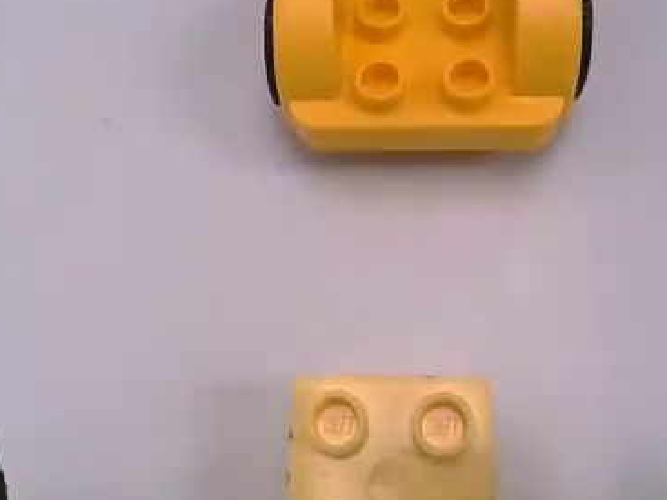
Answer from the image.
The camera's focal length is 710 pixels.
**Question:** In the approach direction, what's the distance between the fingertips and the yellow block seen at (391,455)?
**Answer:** 10 mm

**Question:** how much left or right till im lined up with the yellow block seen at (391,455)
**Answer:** right 7 mm

